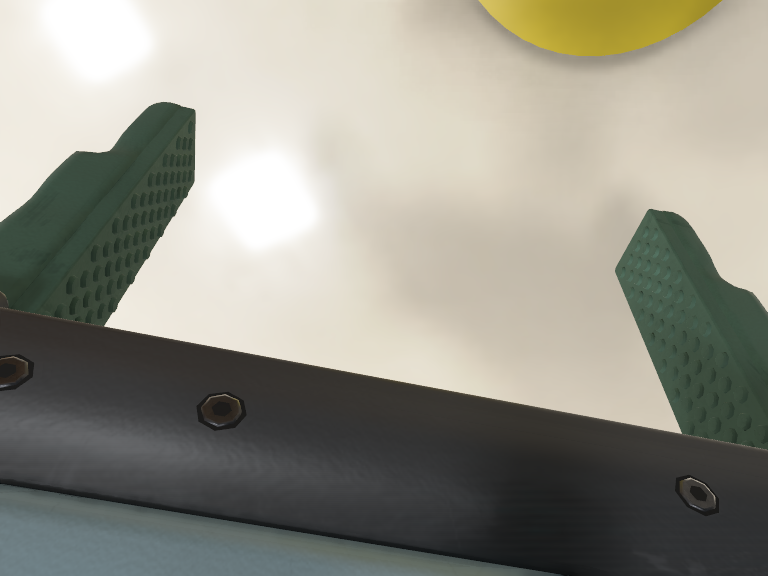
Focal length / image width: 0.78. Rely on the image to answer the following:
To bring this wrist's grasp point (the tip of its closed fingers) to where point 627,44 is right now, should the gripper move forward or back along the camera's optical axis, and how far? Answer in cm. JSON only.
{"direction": "forward", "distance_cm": 3.6}

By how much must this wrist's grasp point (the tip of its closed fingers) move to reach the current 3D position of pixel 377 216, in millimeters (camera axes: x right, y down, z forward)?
(-12, -8, 112)

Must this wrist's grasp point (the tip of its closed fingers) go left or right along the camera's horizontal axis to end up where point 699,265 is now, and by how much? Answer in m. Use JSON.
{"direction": "right", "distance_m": 0.059}

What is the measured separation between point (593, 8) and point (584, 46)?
0.039ft

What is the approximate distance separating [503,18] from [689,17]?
55 mm

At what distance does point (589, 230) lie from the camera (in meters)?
0.26

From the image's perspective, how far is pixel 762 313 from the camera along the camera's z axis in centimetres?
12.0

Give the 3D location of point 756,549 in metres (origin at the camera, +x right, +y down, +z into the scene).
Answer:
(0.037, 0.026, 0.060)

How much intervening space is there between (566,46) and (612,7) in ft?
0.05

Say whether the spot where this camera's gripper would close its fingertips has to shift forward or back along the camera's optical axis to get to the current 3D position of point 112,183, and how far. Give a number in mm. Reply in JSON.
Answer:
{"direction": "back", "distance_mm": 42}

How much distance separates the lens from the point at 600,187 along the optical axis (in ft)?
0.82

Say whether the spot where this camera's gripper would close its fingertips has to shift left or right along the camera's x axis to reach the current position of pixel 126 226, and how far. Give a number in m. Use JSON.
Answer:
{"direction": "left", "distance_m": 0.055}

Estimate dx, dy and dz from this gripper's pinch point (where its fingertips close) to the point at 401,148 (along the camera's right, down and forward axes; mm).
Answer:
(-2, -33, 95)

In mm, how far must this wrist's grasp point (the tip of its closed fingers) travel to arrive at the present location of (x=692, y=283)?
64

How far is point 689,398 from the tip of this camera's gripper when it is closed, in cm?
7.5

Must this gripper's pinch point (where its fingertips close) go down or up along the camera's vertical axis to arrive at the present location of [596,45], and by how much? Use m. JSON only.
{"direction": "up", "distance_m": 0.052}

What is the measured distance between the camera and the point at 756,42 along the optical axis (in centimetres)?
21.5

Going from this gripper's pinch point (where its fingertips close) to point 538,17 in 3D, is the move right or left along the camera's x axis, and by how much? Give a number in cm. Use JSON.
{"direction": "right", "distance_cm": 3.8}

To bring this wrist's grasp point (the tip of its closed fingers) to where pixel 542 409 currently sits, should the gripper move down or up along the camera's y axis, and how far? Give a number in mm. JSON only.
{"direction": "down", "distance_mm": 37}

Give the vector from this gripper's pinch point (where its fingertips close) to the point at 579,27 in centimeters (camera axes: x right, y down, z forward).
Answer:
(5.0, -5.5, 3.2)
